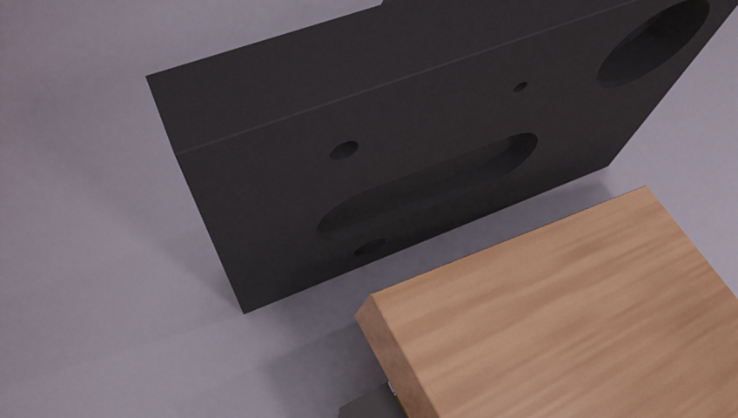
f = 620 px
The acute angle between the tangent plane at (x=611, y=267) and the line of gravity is 73°.
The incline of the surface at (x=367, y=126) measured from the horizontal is 90°.
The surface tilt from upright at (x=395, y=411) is 90°.
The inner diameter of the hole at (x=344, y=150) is 1cm.
